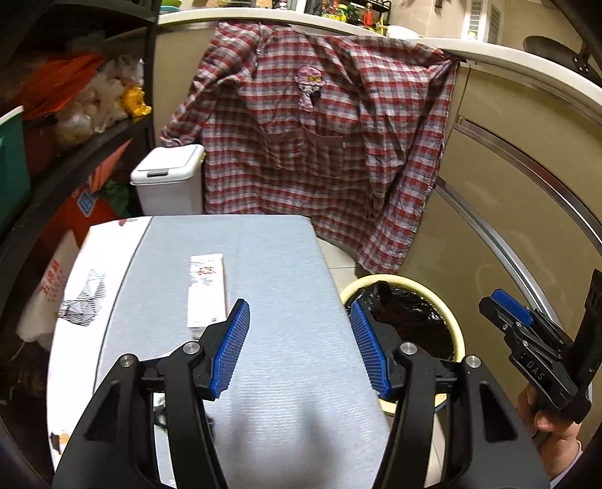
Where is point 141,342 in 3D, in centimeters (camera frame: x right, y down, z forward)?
(-21.4, 13.1, 23.6)

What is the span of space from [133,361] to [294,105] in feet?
2.558

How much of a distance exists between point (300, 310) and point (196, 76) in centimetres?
71.3

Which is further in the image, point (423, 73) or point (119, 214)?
point (119, 214)

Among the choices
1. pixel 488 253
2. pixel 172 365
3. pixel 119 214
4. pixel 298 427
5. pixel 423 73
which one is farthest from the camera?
pixel 119 214

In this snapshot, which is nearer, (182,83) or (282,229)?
(282,229)

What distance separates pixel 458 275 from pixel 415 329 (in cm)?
16.4

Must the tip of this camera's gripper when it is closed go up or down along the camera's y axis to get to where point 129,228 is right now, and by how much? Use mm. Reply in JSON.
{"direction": "up", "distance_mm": 69}

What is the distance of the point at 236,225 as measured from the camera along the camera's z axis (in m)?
0.445

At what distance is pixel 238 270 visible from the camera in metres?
0.365

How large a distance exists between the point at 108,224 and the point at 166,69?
53.8 cm

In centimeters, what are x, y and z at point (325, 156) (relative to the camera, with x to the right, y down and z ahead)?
(7.7, -28.5, 70.8)

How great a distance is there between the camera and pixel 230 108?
65.6 centimetres

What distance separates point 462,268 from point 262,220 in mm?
466

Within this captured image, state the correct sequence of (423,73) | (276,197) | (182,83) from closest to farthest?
(423,73), (182,83), (276,197)

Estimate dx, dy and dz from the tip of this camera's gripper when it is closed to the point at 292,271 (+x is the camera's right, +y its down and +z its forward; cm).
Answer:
(-1.4, 0.9, 25.3)

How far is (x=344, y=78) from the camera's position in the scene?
54.4 centimetres

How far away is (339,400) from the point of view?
235 mm

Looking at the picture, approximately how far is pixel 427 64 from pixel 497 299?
24.14 inches

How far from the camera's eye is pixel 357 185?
745 mm

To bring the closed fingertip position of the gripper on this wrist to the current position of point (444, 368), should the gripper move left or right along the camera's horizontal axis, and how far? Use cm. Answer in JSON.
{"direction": "right", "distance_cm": 5.5}

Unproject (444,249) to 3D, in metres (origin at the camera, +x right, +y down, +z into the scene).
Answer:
(0.358, 0.012, 0.499)

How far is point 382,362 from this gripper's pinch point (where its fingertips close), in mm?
66

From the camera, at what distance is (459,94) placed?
376mm

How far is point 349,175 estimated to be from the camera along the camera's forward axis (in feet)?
2.390

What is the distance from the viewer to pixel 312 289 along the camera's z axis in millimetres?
362

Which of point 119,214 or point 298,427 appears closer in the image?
point 298,427
